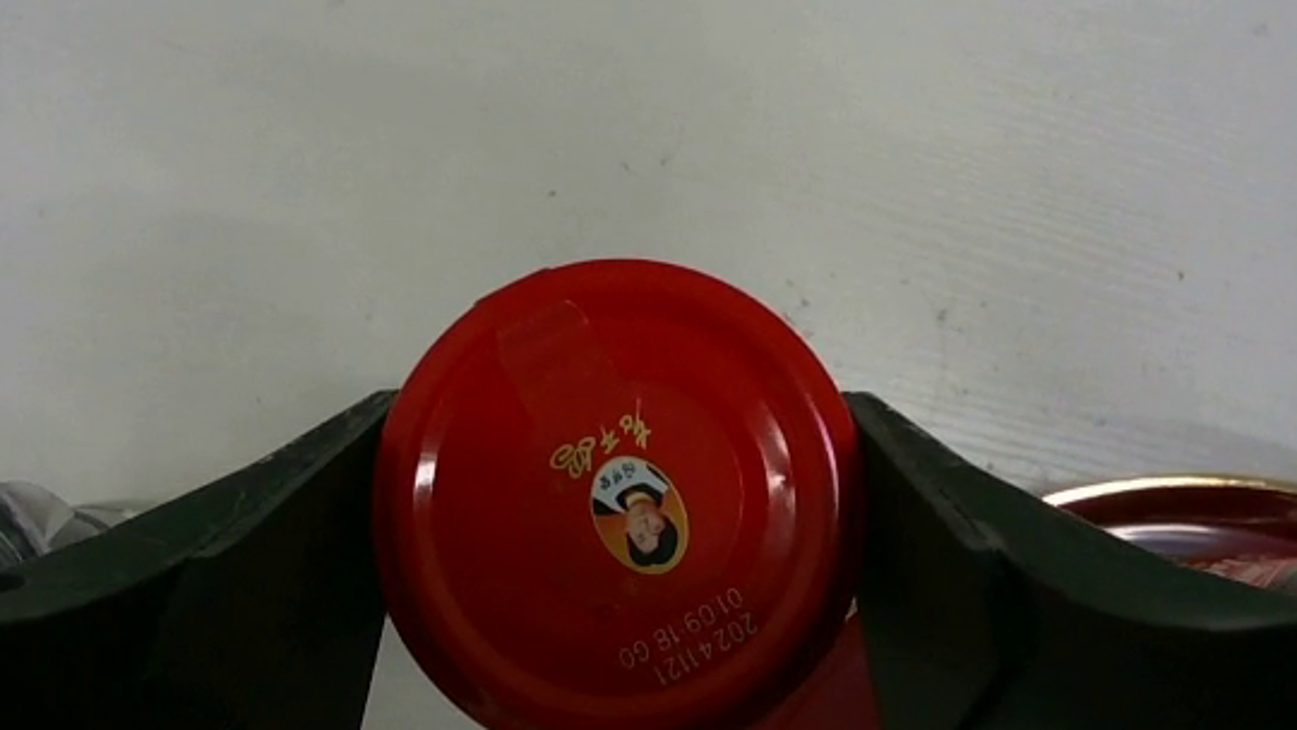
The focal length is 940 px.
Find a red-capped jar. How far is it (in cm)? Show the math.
Pixel: (618, 500)
Opposite edges: (375, 511), (858, 511)
Span in pixels = 858 - 375 = 483 px
True span ~ 6.3 cm
Distance = focal length * true span / span in pixels = 940 * 6.3 / 483 = 12.3 cm
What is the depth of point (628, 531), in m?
0.119
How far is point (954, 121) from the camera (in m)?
0.282
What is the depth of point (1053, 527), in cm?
9.0
